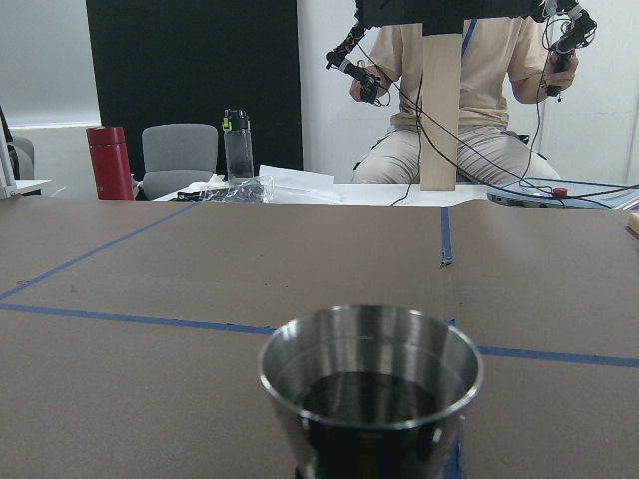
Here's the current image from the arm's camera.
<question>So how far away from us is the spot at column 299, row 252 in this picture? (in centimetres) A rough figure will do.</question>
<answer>roughly 52 centimeters</answer>
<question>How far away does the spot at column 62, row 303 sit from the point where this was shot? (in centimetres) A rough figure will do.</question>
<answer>roughly 42 centimeters</answer>
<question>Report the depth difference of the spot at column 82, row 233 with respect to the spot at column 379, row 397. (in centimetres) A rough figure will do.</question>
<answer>roughly 52 centimeters</answer>
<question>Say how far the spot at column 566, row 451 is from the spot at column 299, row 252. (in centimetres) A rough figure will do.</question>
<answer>roughly 34 centimeters</answer>
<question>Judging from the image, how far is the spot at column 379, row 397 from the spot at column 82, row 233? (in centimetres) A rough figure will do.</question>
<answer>roughly 62 centimeters</answer>
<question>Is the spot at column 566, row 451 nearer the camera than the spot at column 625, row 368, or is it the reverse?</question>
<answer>the spot at column 566, row 451</answer>
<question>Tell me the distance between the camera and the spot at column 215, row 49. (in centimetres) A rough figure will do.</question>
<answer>roughly 244 centimeters</answer>
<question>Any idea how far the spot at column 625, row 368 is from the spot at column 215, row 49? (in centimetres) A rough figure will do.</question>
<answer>roughly 253 centimeters</answer>
